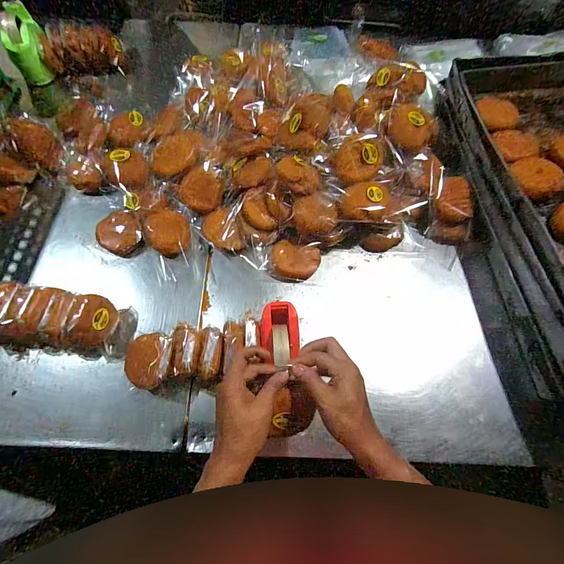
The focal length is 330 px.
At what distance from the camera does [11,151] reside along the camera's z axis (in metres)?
0.760

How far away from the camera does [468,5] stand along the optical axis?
939 millimetres

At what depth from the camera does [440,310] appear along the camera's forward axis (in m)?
0.694

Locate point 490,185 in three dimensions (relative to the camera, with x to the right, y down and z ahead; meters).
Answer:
(0.437, -0.202, 0.690)

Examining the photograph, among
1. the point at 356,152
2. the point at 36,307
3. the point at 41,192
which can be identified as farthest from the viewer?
the point at 41,192

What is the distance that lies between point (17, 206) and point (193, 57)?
0.599 m

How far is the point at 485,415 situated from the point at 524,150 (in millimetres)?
600

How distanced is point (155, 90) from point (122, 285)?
0.672m

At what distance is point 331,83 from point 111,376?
88.3 cm

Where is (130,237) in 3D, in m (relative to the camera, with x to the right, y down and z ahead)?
(-0.333, -0.097, 0.727)

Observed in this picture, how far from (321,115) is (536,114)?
593 millimetres

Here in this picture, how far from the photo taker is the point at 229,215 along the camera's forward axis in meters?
0.725

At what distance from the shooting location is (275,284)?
703mm

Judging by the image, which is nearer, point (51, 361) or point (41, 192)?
point (51, 361)

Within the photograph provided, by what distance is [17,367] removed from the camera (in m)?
0.639

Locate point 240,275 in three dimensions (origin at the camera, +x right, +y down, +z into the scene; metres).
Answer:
(-0.089, -0.014, 0.716)

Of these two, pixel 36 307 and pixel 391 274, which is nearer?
pixel 36 307

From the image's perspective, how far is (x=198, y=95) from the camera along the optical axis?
83.7 cm

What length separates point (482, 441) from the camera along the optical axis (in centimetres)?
60.2

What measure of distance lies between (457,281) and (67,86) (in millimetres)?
1136

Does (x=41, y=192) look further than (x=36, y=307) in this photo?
Yes

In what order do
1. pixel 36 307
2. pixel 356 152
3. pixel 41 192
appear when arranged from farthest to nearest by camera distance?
1. pixel 41 192
2. pixel 356 152
3. pixel 36 307

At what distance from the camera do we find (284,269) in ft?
2.256
